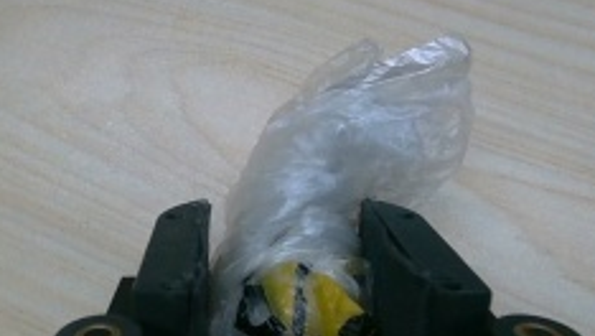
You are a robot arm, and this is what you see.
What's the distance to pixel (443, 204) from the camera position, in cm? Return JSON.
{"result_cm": 13.2}

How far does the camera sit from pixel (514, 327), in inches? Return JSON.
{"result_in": 2.7}

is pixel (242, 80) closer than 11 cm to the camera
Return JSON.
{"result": false}

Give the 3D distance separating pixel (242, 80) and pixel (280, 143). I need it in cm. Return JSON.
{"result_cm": 5.8}

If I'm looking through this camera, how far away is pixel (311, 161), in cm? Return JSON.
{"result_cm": 8.9}

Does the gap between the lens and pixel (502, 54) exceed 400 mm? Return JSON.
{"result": false}

